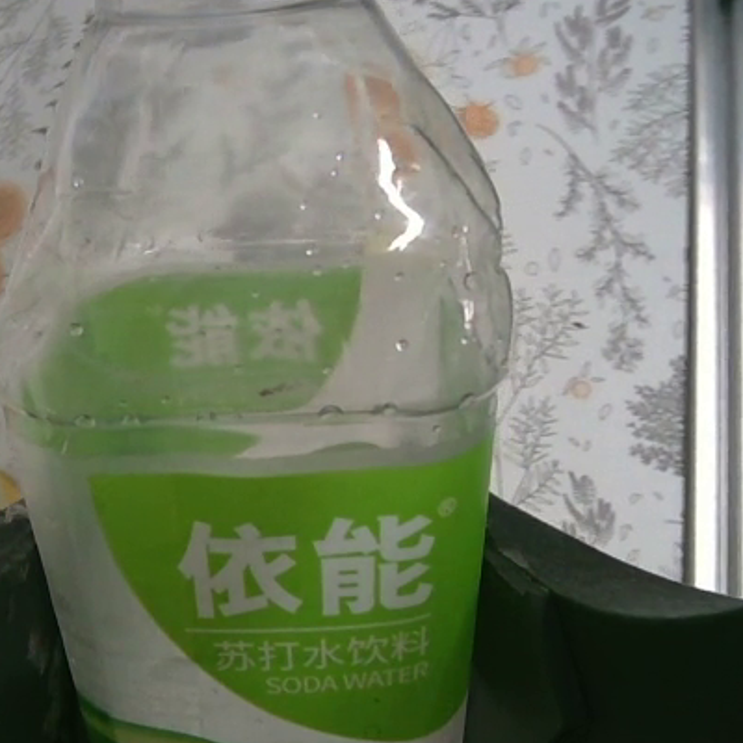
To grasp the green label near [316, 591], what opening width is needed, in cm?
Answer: Approximately 3.6 cm.
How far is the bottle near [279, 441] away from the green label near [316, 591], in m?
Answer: Approximately 0.017 m.
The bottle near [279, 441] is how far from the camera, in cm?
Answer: Approximately 6.8 cm.
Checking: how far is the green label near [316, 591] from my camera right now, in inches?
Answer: Approximately 2.9 in.
